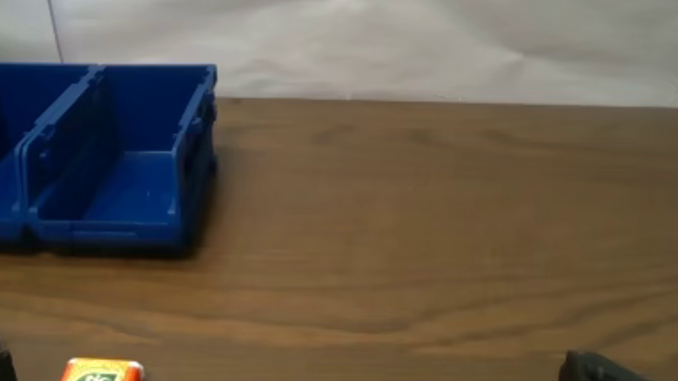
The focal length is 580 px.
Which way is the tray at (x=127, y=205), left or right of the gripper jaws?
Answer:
Left, as far as I can tell.
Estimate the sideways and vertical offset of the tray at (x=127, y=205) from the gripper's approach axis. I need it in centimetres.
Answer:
It's 13.0 centimetres left and 15.4 centimetres down in the gripper's frame.
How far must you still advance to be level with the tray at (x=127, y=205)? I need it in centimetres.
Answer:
I'd say 29.8 centimetres.
